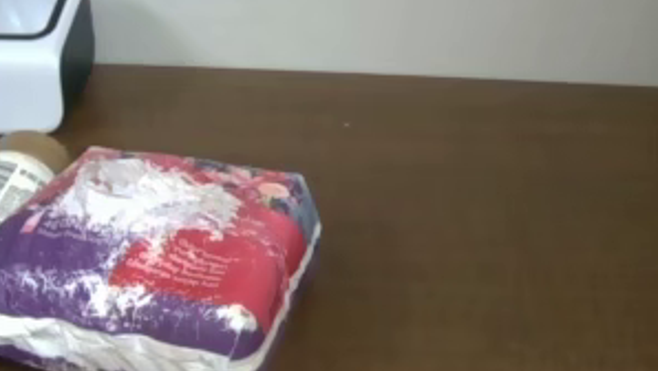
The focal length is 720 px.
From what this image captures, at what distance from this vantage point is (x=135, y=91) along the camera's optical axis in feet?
1.913

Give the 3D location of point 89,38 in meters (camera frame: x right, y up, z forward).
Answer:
(-0.193, 0.119, 0.580)

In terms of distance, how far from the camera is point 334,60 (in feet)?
2.045

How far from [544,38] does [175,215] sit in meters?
0.404

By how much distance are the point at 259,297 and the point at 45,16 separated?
328 mm

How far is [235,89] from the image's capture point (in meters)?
0.592

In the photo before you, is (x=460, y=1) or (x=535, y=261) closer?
(x=535, y=261)

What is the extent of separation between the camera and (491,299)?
14.65 inches

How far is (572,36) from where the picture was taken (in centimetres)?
60.0

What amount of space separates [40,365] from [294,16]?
0.379 metres

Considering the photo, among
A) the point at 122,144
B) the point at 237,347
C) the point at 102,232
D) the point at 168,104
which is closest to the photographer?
the point at 237,347

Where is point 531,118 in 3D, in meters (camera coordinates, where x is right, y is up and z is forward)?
(0.160, 0.053, 0.560)

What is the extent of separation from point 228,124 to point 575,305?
28.4 cm

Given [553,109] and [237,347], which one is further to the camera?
[553,109]

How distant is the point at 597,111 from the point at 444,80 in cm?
12.9

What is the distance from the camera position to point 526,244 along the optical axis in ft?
1.356

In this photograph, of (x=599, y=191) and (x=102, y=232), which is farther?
(x=599, y=191)

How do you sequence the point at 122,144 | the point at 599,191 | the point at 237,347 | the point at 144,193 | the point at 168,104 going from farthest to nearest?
the point at 168,104
the point at 122,144
the point at 599,191
the point at 144,193
the point at 237,347

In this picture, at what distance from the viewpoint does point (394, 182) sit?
0.472 meters

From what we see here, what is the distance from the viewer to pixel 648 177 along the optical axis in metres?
0.482

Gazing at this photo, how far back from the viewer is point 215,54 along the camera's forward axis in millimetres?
627

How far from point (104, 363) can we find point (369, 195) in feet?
0.686

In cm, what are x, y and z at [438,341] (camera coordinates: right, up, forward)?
(5.3, -7.5, 34.6)
